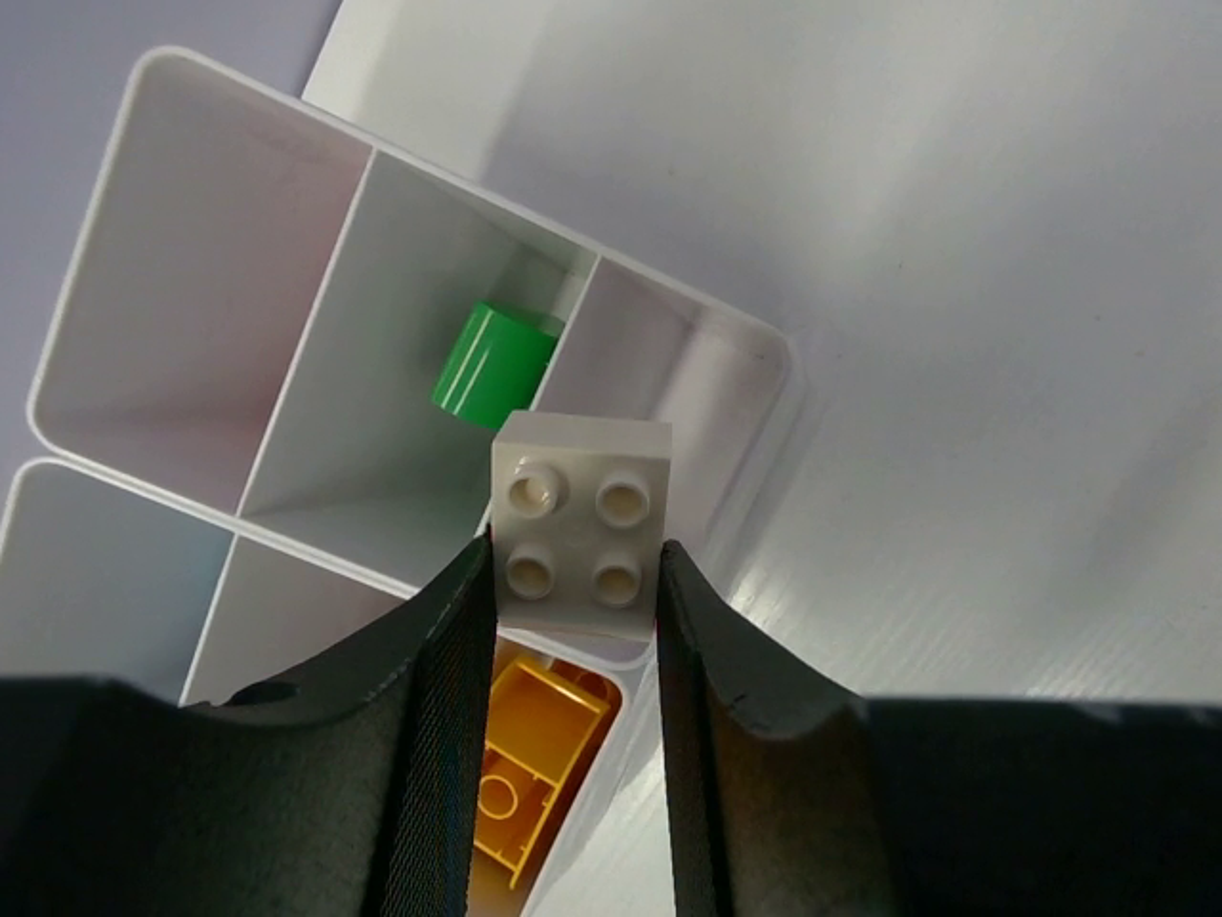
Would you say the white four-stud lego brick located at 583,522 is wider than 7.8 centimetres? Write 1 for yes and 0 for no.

0

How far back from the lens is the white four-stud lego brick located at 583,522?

13.9 centimetres

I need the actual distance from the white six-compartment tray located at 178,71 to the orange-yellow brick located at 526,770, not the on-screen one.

19.5 centimetres

